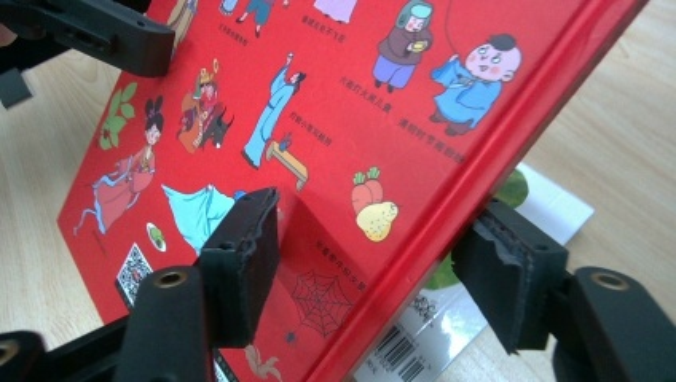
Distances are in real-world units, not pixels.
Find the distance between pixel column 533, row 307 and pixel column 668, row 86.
about 230mm
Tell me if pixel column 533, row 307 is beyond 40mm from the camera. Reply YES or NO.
YES
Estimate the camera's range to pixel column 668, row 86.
about 206mm
